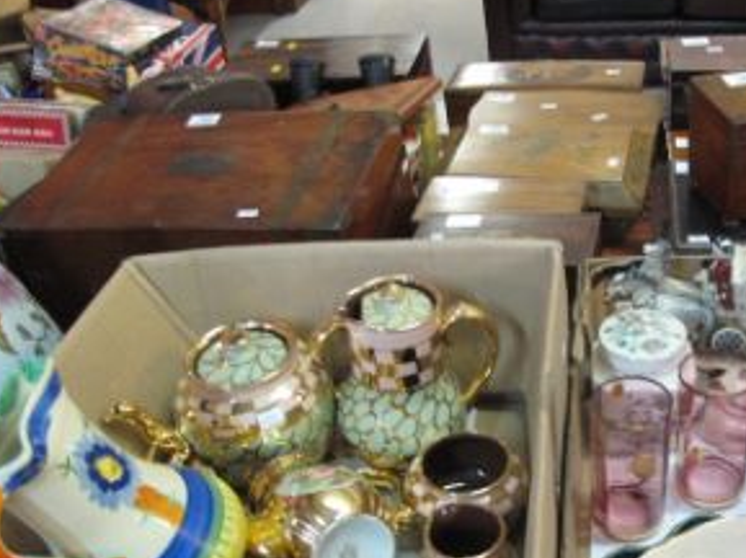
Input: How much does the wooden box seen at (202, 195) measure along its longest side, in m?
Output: Around 0.4 metres.
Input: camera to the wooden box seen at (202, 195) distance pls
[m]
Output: Around 1.3 metres.
